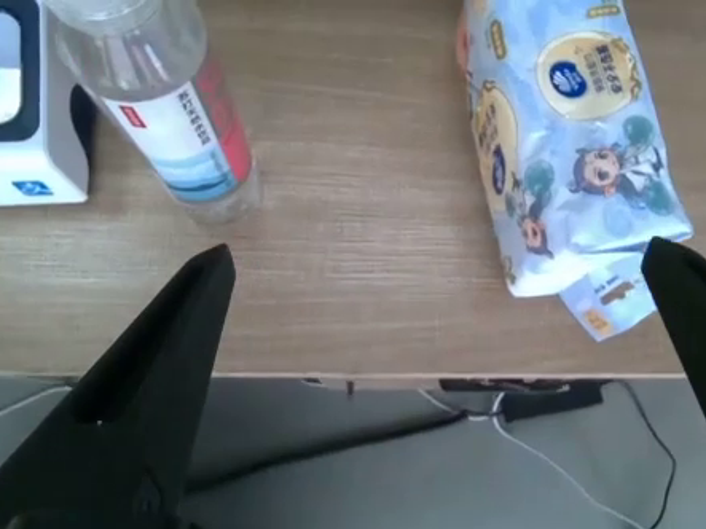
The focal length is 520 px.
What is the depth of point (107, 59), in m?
0.19
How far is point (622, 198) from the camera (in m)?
0.27
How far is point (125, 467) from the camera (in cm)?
6.9
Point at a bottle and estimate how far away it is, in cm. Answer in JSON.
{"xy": [133, 42], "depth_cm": 18.5}
